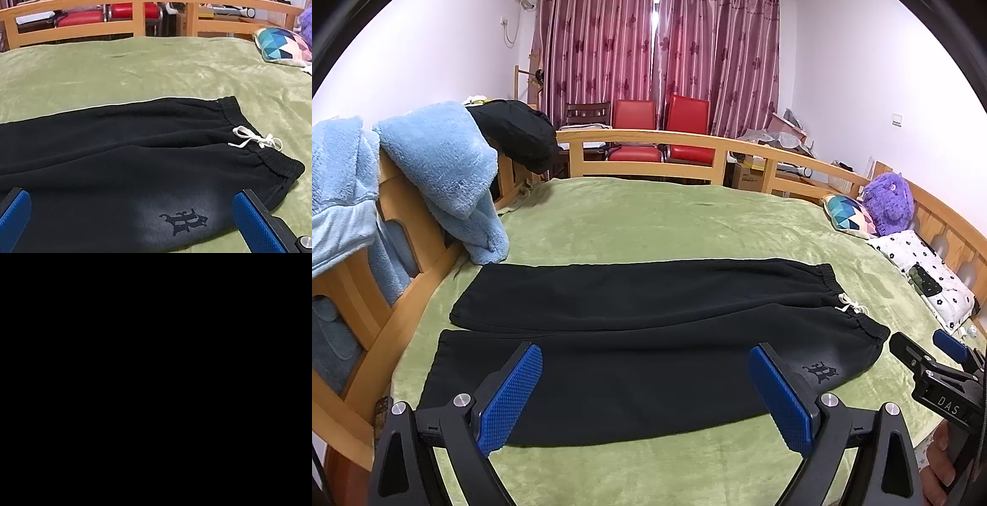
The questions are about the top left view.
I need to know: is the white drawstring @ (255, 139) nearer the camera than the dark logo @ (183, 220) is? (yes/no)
No.
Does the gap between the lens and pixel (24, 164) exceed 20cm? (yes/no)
Yes.
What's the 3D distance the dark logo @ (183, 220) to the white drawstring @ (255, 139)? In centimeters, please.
26.0cm.
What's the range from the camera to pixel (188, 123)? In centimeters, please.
56.2cm.
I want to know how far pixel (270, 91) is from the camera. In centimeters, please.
75.6cm.
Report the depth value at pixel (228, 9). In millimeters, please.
1952mm.
